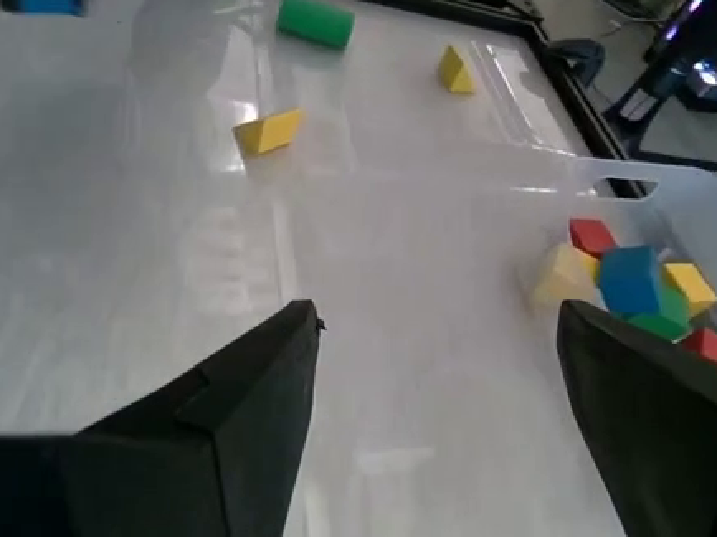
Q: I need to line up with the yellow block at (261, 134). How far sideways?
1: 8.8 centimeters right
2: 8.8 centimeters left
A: 2
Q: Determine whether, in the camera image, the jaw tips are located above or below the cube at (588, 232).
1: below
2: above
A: 1
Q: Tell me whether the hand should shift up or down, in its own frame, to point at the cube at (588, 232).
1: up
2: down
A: 2
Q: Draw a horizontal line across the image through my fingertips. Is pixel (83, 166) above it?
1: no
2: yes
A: 2
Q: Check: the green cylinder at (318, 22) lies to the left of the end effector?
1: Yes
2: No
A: 1
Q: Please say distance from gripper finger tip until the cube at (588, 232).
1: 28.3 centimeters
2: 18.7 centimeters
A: 1
